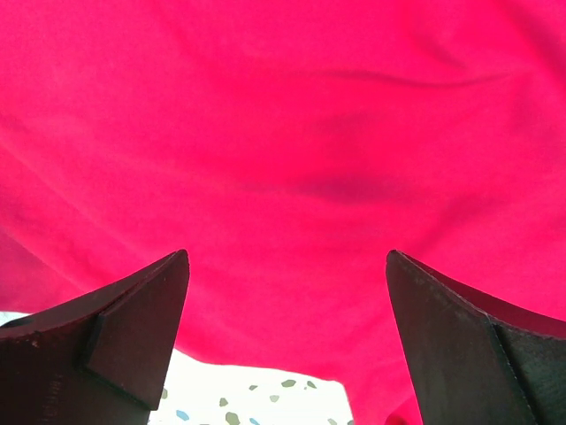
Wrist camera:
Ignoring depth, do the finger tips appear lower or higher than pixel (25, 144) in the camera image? lower
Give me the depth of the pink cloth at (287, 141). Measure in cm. 20.8 centimeters
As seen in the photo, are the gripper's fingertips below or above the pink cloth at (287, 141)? below
